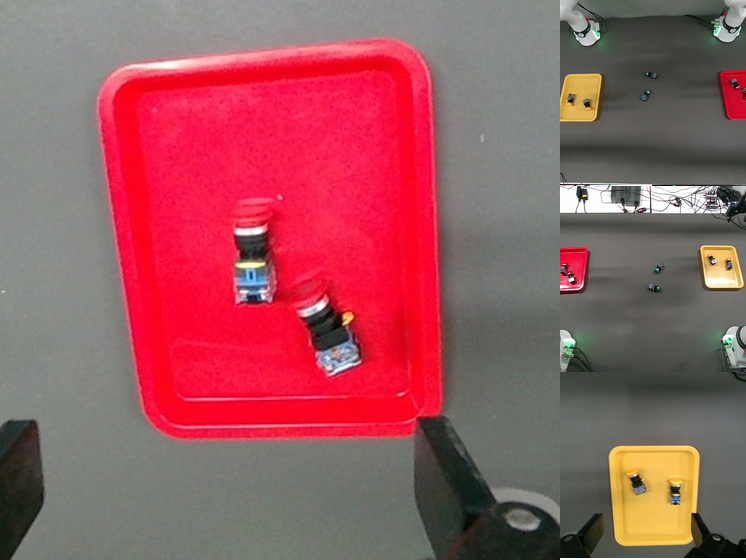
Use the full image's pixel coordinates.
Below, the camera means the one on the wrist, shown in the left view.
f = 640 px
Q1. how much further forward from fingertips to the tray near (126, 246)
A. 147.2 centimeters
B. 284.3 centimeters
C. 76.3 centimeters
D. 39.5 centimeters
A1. D

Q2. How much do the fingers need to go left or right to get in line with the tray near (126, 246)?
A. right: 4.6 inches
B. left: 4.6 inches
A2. B

